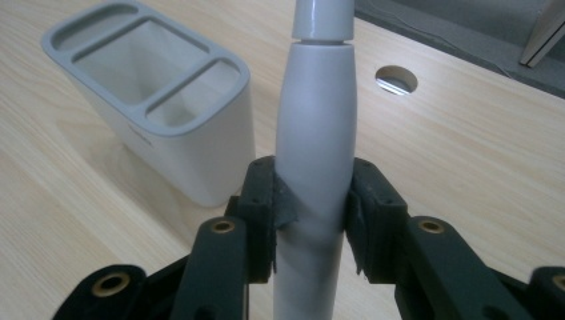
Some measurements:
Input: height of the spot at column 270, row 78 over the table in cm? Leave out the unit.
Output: 0.0
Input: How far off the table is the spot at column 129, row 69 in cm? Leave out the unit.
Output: 8.3
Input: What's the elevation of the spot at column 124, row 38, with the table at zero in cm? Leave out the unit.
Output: 10.6
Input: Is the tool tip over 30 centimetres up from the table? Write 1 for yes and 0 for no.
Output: 0
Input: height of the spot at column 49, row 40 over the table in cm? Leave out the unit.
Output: 11.5
